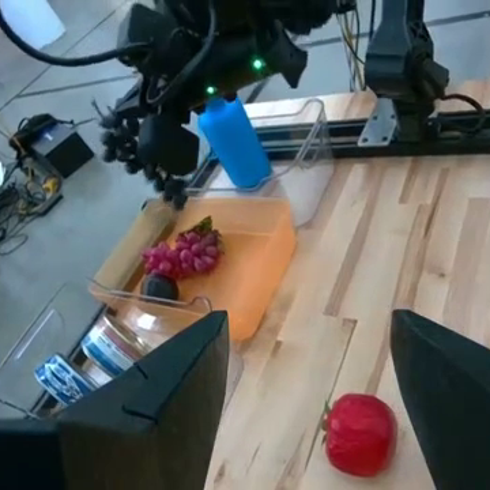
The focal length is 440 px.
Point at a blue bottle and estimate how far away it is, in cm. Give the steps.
Location: (234, 140)
Edges: (210, 154), (256, 133)
Apparent size = sqrt((256 - 210)^2 + (154 - 133)^2) = 51 px
True size: about 8.1 cm
Depth = focal length * true size / apparent size = 440 * 8.1 / 51 = 69.9 cm
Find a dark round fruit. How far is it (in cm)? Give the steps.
Location: (157, 285)
Edges: (144, 284), (177, 289)
Apparent size = sqrt((177 - 144)^2 + (289 - 284)^2) = 33 px
True size: about 4.5 cm
Depth = focal length * true size / apparent size = 440 * 4.5 / 33 = 60.0 cm
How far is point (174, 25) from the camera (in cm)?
38.6
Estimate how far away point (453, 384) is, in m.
0.077
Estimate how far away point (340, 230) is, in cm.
59.9
